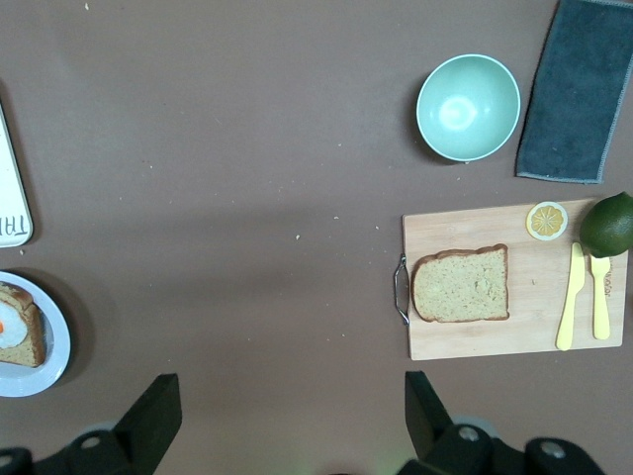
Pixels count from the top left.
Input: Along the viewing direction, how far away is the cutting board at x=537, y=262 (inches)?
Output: Somewhere near 22.6 inches.
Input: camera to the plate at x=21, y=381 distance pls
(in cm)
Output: The camera is 63.5 centimetres from the plate at x=21, y=381.
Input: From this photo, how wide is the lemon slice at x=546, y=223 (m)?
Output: 0.059 metres
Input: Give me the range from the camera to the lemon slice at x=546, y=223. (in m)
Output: It's 0.558 metres away.
